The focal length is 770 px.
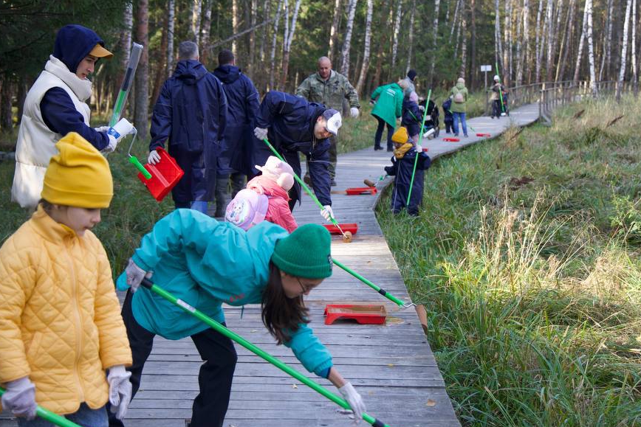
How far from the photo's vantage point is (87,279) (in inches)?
114

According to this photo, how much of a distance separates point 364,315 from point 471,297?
1.08m

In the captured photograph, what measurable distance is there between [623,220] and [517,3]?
32.1 metres

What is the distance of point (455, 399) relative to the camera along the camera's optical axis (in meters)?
5.24

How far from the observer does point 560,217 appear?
33.0 ft

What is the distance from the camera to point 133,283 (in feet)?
10.9

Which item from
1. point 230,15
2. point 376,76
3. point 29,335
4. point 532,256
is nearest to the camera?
point 29,335

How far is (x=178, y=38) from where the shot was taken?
89.7 feet

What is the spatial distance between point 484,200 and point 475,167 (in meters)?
3.08

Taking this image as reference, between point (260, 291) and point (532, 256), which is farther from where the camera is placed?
point (532, 256)

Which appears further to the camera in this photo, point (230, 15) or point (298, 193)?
point (230, 15)

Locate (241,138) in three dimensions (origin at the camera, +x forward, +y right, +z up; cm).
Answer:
(840, -86, 82)

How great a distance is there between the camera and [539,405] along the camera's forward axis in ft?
16.0

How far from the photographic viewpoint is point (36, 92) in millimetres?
4325

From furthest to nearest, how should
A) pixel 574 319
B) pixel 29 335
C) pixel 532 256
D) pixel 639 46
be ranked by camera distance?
pixel 639 46
pixel 532 256
pixel 574 319
pixel 29 335

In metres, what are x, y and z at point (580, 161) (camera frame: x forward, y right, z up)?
(13.49, 4.49, 0.91)

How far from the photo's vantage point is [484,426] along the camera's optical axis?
483cm

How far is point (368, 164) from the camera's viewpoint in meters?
15.5

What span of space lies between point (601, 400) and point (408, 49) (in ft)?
104

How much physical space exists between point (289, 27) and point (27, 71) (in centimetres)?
1640

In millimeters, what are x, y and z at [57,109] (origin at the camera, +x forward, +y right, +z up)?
(4367, -1501, 595)

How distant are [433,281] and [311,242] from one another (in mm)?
4297

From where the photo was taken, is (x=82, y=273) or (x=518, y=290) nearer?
(x=82, y=273)
